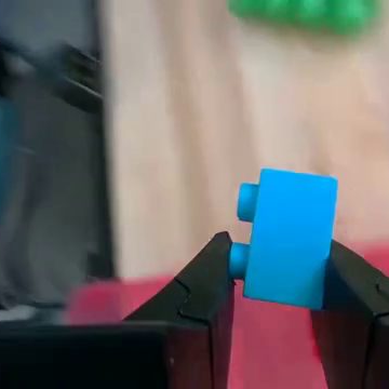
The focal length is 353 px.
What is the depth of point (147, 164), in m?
0.319
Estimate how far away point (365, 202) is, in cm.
24.2
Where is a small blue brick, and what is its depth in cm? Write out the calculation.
Pixel: (289, 238)
Opposite edges: (273, 301), (291, 171)
Apparent span = sqrt((291 - 273)^2 + (301 - 171)^2) = 131 px
Actual span: about 3.4 cm
Depth = focal length * actual span / apparent span = 353 * 3.4 / 131 = 9.2 cm
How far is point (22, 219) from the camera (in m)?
0.589
